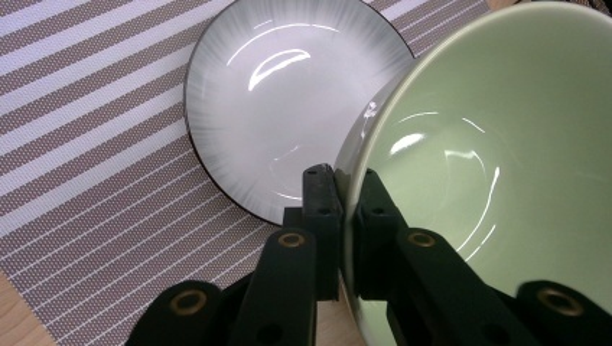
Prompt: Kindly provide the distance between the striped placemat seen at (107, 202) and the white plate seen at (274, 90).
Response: Around 14.5 cm

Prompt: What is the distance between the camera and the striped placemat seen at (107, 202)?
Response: Around 21.6 cm

